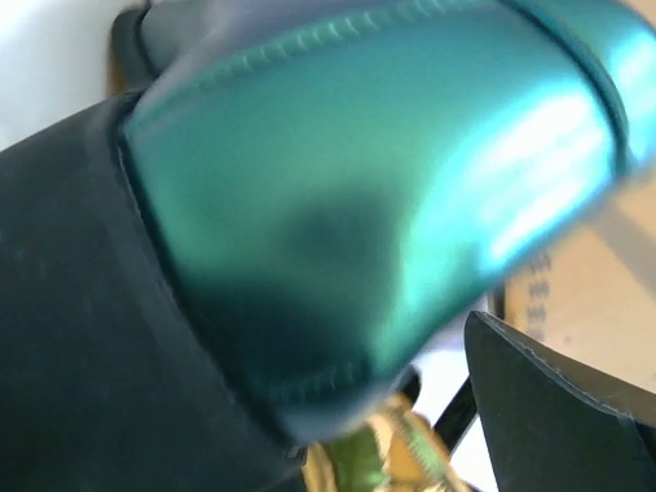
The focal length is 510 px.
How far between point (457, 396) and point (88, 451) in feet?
1.406

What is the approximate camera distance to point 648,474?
0.066 meters

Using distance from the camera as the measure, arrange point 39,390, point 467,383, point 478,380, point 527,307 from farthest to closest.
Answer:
point 467,383
point 527,307
point 478,380
point 39,390

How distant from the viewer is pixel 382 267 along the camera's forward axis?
0.252ft

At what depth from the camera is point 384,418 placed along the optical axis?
211mm

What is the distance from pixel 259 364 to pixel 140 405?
0.058 ft

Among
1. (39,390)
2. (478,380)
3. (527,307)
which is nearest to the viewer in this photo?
(39,390)

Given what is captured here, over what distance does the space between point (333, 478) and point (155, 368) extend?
15.0 cm

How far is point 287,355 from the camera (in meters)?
0.075

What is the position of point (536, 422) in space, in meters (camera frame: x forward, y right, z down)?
(0.099, 0.041, 0.035)

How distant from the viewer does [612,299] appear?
0.864 ft

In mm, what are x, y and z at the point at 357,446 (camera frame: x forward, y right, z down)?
(204, 12, 82)

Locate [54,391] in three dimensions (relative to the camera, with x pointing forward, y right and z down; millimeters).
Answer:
(67, -37, 20)

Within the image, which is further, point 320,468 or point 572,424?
point 320,468

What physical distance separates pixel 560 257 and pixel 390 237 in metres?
0.282

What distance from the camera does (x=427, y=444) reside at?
0.670ft

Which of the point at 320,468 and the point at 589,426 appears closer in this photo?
the point at 589,426

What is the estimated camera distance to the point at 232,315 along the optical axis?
75 millimetres

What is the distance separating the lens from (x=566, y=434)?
0.287 feet

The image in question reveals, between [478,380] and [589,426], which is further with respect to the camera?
[478,380]

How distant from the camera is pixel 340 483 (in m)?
0.195
